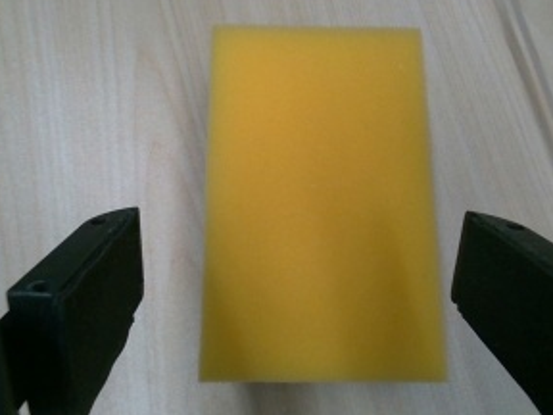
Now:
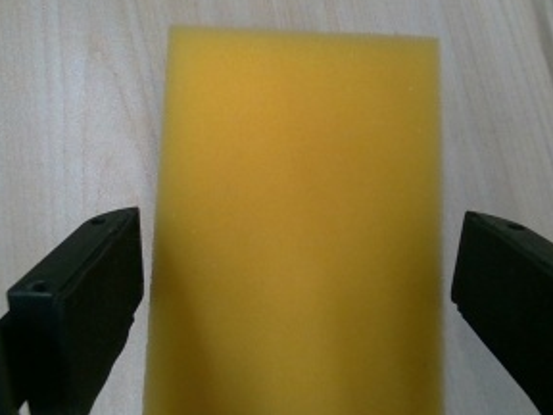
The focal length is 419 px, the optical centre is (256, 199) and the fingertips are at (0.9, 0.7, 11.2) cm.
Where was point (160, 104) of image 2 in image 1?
[198, 100]
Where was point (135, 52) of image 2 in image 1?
[175, 55]
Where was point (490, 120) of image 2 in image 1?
[469, 101]
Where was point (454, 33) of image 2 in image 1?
[434, 33]
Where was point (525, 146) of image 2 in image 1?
[499, 121]
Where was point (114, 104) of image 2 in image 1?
[159, 102]
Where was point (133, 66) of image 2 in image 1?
[174, 67]
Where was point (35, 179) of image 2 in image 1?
[96, 169]
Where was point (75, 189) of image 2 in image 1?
[129, 177]
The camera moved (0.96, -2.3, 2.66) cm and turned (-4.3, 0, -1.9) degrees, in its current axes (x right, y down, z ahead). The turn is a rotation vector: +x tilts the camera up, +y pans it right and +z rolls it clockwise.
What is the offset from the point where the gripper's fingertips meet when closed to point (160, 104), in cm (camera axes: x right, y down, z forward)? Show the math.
Match in image 1: (198, 100)
Lens distortion: small
Without the rotation = (198, 100) rotated by (4.3, 0, 1.9) degrees = (201, 64)
Disparity in x = 201 − 160 = 41 px
Pixels from centre = 201 − 256 = -55 px
Depth = (focal length × move right − pixels from centre × move ahead) ÷ disparity = (419 × 0.96 − (-55) × 2.66) ÷ 41 = (402.24 − (-146.3)) ÷ 41 = 548.54 ÷ 41 = 13.4 cm
Right of the camera = (x − centre x) × depth ÷ focal length = (160 − 256) × 13.4 ÷ 419 = -3.1 cm
Down from the camera = (y − centre y) × depth ÷ focal length = (104 − 199) × 13.4 ÷ 419 = -3.0 cm
Offset = (right, down, depth) − fingertips = (-3.1, -3.0, 13.4) − (0.9, 0.7, 11.2) = (-4.0, -3.7, 2.2) cm
Between the fingers? no
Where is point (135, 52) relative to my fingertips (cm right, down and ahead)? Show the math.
Match in image 1: (175, 55)
Lens distortion: small
Without the rotation = (175, 55) rotated by (4.3, 0, 1.9) degrees = (178, 16)
Disparity in x = 178 − 135 = 43 px
Pixels from centre = 178 − 256 = -78 px
Depth = (focal length × move right − pixels from centre × move ahead) ÷ disparity = (419 × 0.96 − (-78) × 2.66) ÷ 43 = (402.24 − (-207.48)) ÷ 43 = 609.72 ÷ 43 = 14.2 cm
Right of the camera = (x − centre x) × depth ÷ focal length = (135 − 256) × 14.2 ÷ 419 = -4.1 cm
Down from the camera = (y − centre y) × depth ÷ focal length = (52 − 199) × 14.2 ÷ 419 = -5.0 cm
Offset = (right, down, depth) − fingertips = (-4.1, -5.0, 14.2) − (0.9, 0.7, 11.2) = (-5.0, -5.7, 3.0) cm
Between the fingers? no
